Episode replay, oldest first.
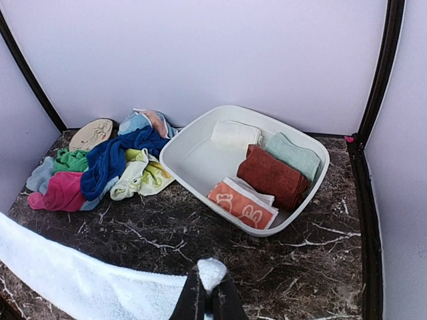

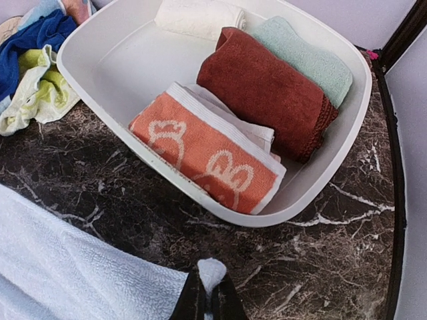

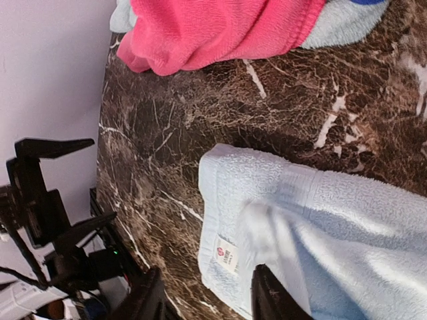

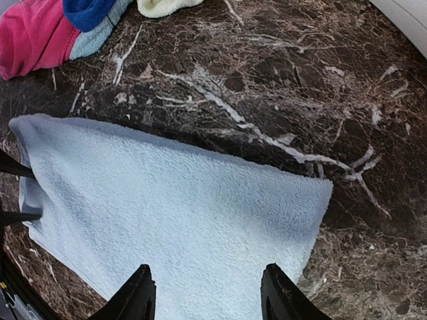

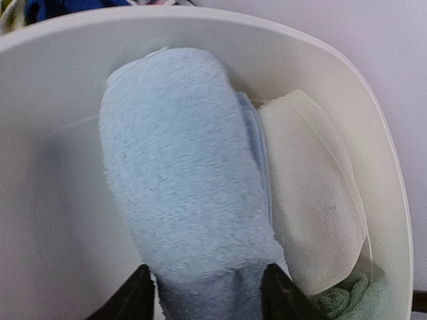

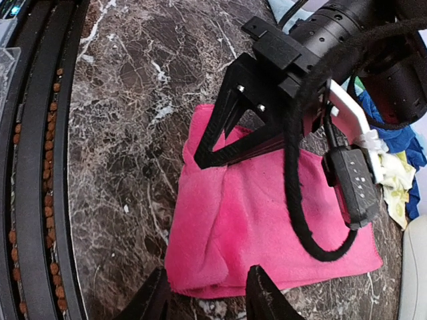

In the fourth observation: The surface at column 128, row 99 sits 8.0in from the camera.
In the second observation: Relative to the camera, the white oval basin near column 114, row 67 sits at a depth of 11.9in.
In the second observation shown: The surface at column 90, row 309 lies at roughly 6.8in from the camera.
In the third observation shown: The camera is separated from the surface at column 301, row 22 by 4.3in.
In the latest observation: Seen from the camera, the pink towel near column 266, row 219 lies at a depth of 7.0in.
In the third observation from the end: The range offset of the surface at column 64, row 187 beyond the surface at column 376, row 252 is 2.5in.
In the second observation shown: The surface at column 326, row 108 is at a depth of 8.5in.
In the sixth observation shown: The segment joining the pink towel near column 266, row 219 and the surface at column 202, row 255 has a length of 2.6in.
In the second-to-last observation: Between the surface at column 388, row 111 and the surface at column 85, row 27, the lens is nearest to the surface at column 85, row 27.
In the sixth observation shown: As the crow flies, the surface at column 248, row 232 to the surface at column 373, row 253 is 8.2in.
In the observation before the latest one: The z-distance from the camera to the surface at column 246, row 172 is 3.5in.
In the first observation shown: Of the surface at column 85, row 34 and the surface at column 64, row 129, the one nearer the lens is the surface at column 85, row 34.
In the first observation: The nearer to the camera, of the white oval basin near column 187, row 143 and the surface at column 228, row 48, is the surface at column 228, row 48.
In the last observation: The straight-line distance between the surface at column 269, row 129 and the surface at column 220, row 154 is 1.6in.
